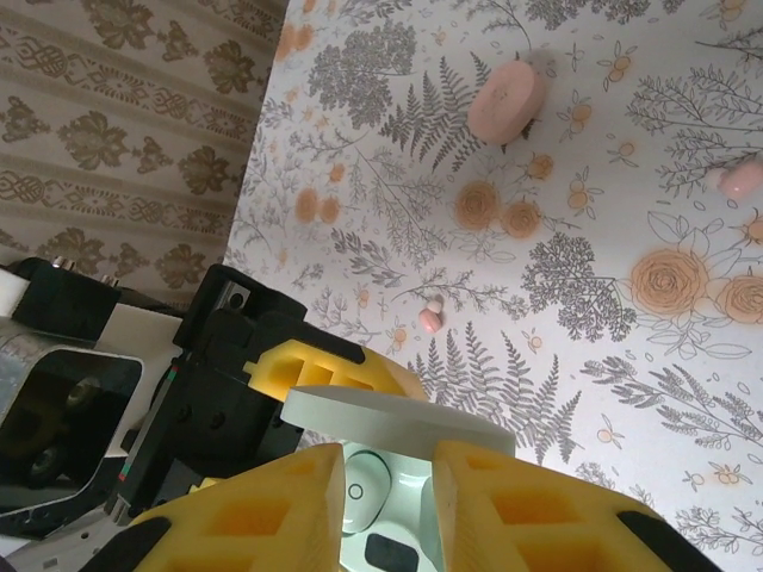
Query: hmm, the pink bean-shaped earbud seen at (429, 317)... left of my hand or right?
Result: Easy: right.
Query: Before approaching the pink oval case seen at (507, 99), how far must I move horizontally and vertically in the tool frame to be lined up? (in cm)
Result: It's 8.8 cm to the right and 5.2 cm up in the gripper's frame.
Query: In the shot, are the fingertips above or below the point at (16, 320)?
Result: The fingertips appear below the point at (16, 320) in the shot.
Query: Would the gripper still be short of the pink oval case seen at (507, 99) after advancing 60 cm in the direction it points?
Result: No.
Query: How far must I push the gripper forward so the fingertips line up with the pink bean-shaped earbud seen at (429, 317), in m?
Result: The pink bean-shaped earbud seen at (429, 317): 0.263 m.
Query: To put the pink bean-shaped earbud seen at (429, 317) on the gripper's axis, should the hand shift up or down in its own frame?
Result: The gripper should go down.
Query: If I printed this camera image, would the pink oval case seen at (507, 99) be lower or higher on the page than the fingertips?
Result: In the camera image, the pink oval case seen at (507, 99) appears higher than the fingertips.
